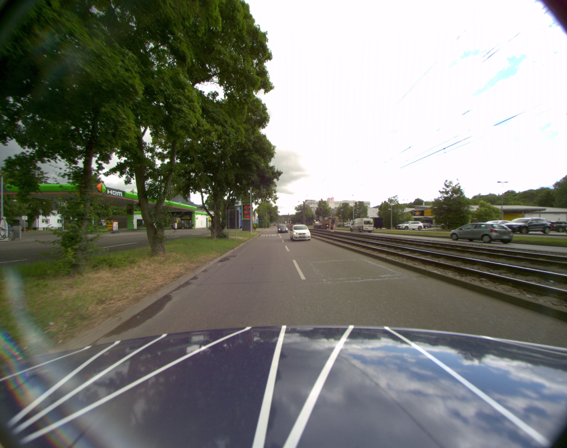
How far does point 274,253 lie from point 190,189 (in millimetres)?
10420

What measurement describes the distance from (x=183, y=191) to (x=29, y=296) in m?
13.6

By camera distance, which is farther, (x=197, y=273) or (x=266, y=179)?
(x=266, y=179)

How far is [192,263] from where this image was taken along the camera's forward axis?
25.7ft

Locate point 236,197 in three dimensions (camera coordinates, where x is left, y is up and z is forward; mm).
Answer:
(4372, 2634, 18048)

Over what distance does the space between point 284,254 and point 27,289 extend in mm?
9289

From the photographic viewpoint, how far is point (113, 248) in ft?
38.0

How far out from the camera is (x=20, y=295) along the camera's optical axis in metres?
3.77

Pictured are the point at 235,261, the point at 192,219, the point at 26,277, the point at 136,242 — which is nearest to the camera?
the point at 26,277

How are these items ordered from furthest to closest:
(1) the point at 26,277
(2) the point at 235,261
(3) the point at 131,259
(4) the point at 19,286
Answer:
(2) the point at 235,261, (3) the point at 131,259, (1) the point at 26,277, (4) the point at 19,286

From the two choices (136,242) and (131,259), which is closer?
(131,259)

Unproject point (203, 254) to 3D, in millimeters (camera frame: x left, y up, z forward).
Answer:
(3930, -1364, 9624)

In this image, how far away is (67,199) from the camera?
479cm

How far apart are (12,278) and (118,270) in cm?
184

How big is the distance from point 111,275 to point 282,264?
5.77 m

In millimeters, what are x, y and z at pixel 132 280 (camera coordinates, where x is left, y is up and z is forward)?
(4065, -1455, 5308)

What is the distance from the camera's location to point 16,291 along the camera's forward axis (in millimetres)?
3878

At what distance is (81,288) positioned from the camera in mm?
4492

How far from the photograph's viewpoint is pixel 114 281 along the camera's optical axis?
5.09 m

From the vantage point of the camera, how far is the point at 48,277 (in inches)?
184

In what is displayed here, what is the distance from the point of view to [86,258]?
482 cm

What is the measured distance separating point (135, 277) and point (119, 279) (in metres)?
0.38

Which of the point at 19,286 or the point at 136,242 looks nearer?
the point at 19,286
